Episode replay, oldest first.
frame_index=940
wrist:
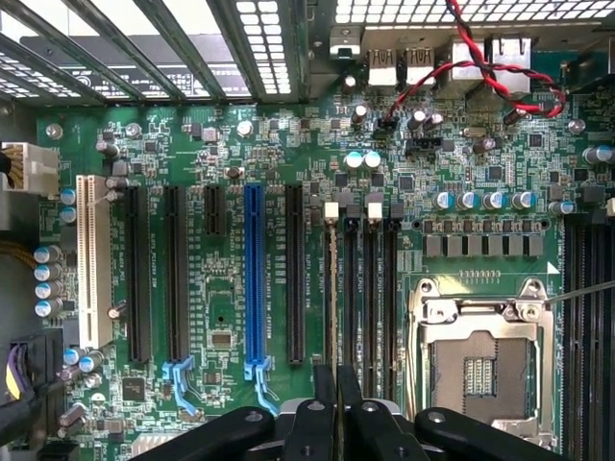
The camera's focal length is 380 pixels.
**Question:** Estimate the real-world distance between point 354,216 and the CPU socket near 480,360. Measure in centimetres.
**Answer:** Approx. 10.2 cm

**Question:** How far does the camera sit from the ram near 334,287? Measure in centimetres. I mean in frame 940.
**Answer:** Approx. 19.4 cm

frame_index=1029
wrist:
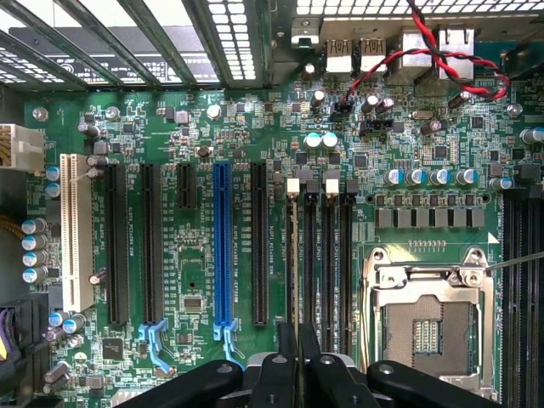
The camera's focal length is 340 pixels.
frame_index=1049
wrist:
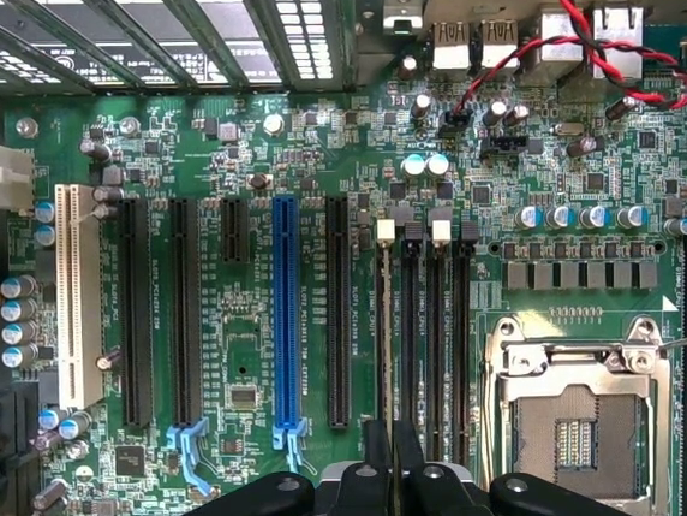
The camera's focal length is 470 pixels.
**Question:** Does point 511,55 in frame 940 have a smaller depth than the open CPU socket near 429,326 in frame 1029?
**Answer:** Yes

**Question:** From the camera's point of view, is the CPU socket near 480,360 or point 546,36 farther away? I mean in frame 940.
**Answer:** The CPU socket near 480,360

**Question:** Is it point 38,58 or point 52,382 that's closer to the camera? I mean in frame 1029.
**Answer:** Point 38,58

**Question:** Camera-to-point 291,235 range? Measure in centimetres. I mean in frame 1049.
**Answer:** Approx. 18.8 cm

